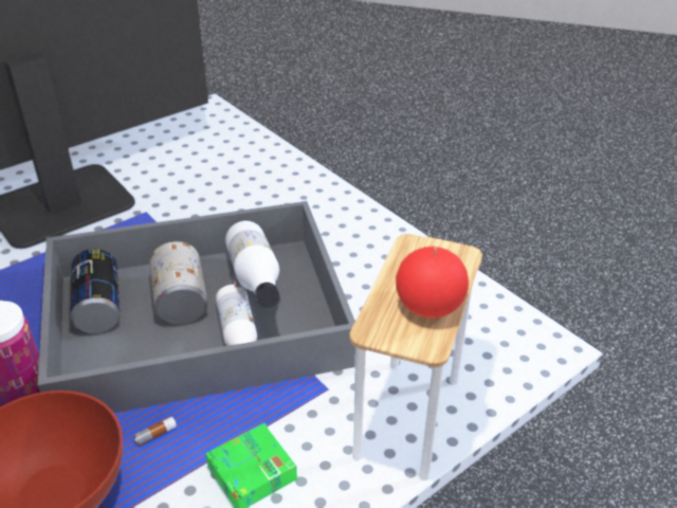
What's the camera's distance to the bottle at (254,261)?
A. 104.4 cm
B. 49.1 cm
C. 152.2 cm
D. 71.6 cm
A
delta depth the point at (482,502) vs the box at (252,467)?
A. 41.1 cm
B. 22.6 cm
C. 135.9 cm
D. 74.8 cm
D
How far away from the viewer does the can at (178,284) sit?
A. 106.6 cm
B. 63.1 cm
C. 22.2 cm
D. 37.4 cm
A
At what distance from the camera does the point at (472,236) appear?
A. 565.5 cm
B. 365.8 cm
C. 236.6 cm
C
ok so the point at (244,355) and the point at (653,200), which one is further away from the camera in this shot
A. the point at (244,355)
B. the point at (653,200)
B
Let me know the depth of the point at (312,332).
A. 351.7 cm
B. 230.9 cm
C. 99.5 cm
D. 151.6 cm
C
Which one is deeper in the image, the point at (156,287) or the point at (605,431)?
A. the point at (156,287)
B. the point at (605,431)
B
Taking depth into account, what's the distance between the can at (178,284) and the box at (252,467)?
A. 29.7 cm
B. 20.5 cm
A
